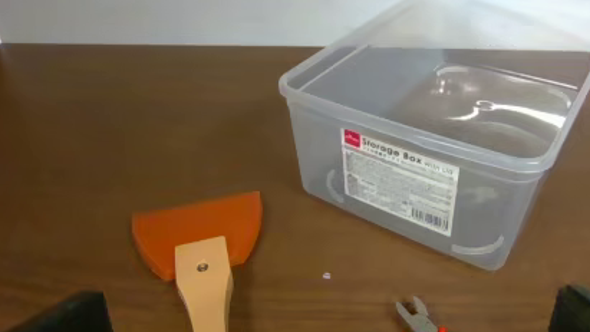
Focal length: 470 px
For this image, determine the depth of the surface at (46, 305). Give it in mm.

around 316 mm

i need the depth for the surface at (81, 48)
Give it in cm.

around 66.9 cm

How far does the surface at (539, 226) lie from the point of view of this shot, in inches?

around 12.9 in

